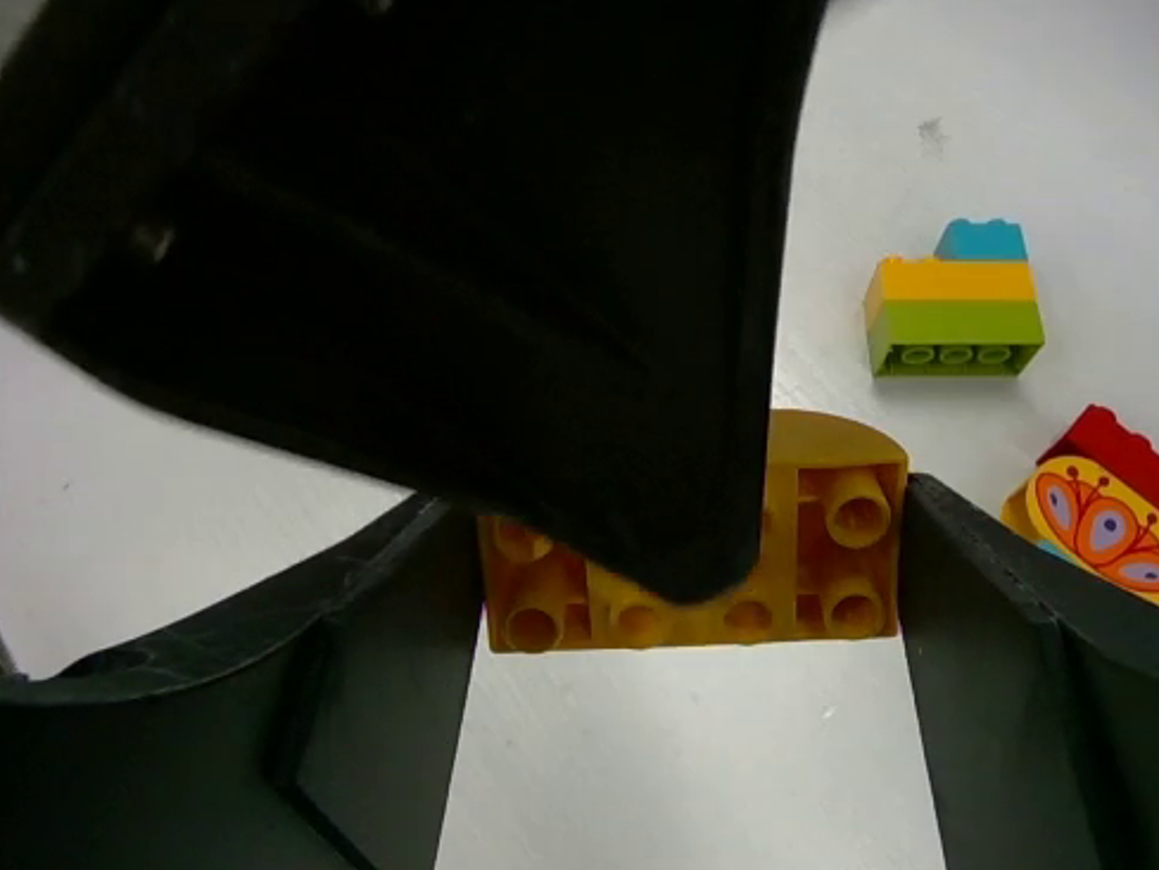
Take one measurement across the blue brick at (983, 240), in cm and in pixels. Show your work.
Actual size ≈ 3.5 cm
Edge pixels: (939, 240), (1022, 240)
Size in pixels = 1022 − 939 = 83 px
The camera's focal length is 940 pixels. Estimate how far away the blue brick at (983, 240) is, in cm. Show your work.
Depth = focal length × actual size / size in pixels = 940 × 3.5 / 83 = 39.6 cm
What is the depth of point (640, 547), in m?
0.11
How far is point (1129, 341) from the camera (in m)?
0.41
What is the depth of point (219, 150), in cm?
6.6
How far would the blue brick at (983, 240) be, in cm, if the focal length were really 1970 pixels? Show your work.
Depth = focal length × actual size / size in pixels = 1970 × 3.5 / 83 = 83.1 cm
